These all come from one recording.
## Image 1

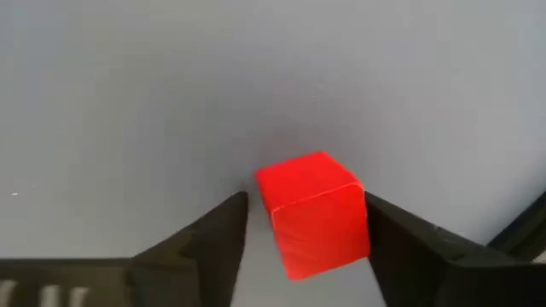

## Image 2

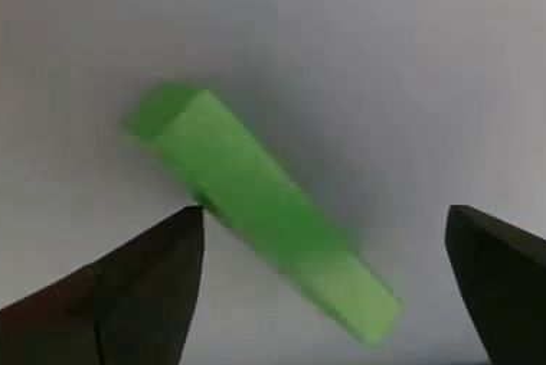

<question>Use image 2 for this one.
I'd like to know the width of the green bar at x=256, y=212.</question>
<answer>~16 millimetres.</answer>
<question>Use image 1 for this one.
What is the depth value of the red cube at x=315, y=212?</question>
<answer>~78 millimetres.</answer>
